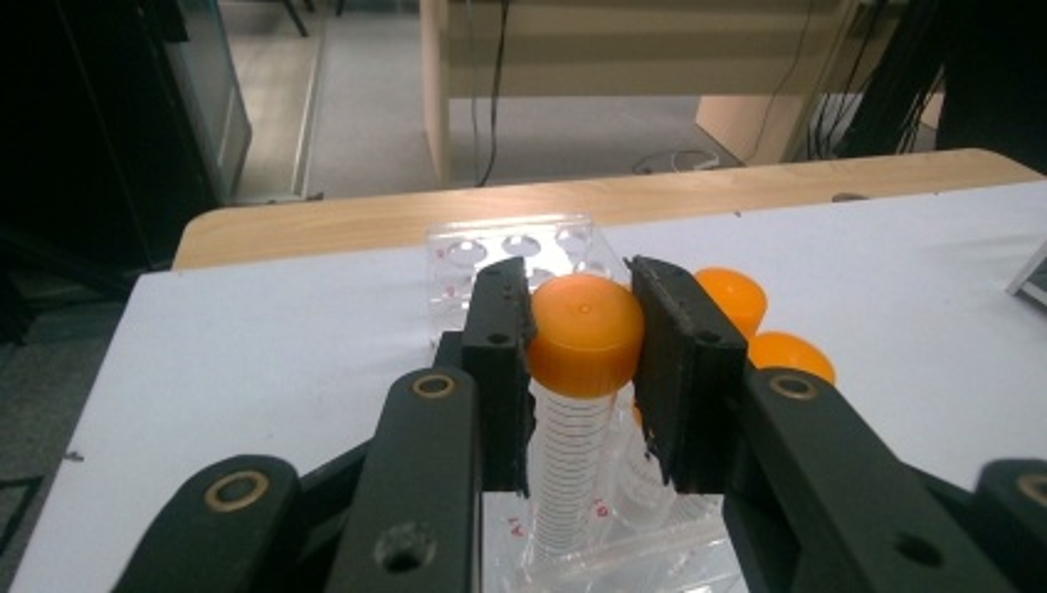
**Question:** Find the distance between the orange cap at (x=583, y=354) and the orange-capped tube at (x=779, y=349).
**Answer:** 0.043 metres.

**Question:** The orange-capped tube at (x=779, y=349) — depth?
**Answer:** 0.109 metres.

**Question:** how wide the orange cap at (x=583, y=354) is?
**Answer:** 0.019 metres.

